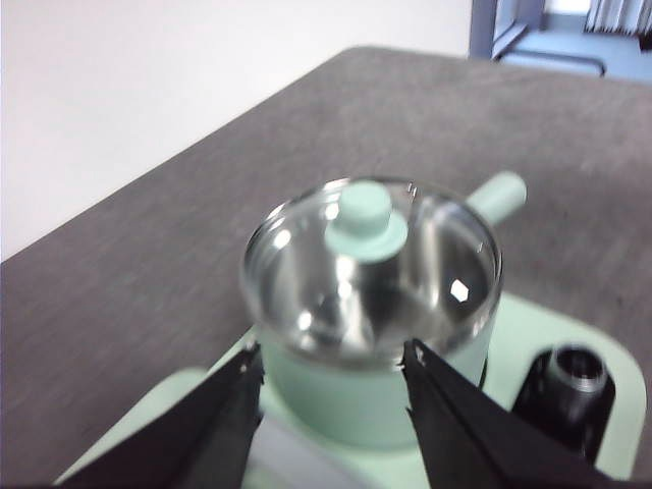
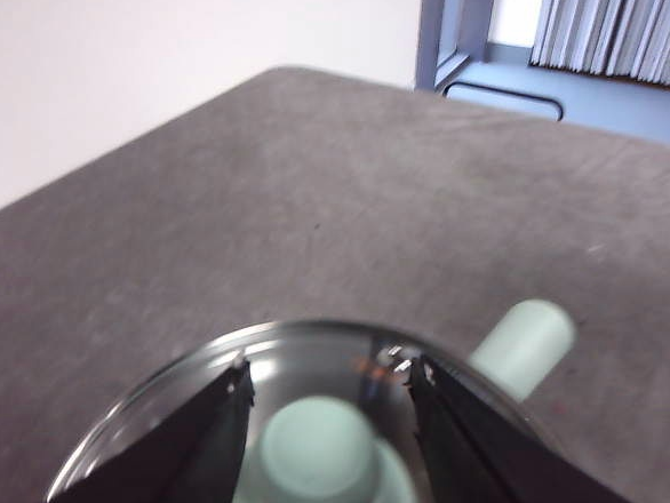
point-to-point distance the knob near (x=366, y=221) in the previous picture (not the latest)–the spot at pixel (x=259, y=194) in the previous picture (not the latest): 37.7 centimetres
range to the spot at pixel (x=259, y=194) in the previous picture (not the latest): 61.3 centimetres
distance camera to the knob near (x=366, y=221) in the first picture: 25.9 centimetres
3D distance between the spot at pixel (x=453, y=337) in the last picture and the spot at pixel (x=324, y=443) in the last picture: 28.9 centimetres
